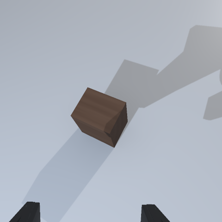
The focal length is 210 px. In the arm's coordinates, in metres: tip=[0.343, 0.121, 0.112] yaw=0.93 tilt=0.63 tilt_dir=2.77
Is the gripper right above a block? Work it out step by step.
Block: at (101, 116)
Going straight down, the gripper lands at: (107, 211)
Gap right in the image ≈ 0.001 m
Gap up in the image ≈ 0.068 m
Image right, in the arm's axes = (cos(yaw), sin(yaw)) = (cos(0.93), sin(0.93)) = (0.598, 0.802)
Image up, in the arm's axes = (-sin(yaw), cos(yaw)) = (-0.802, 0.598)
Move = gap right * image right + gap up * image up = 0.001 * (0.598, 0.802) + 0.068 * (-0.802, 0.598) = (-0.054, 0.041) m
Target = tip + move = (0.343, 0.121) + (-0.054, 0.041) = (0.289, 0.162) m
Distance to move = sqrt((-0.054)^2 + 0.041^2) = 0.068 m
Lined up (within 0.02 m)? 0.068 >= 0.02, so no
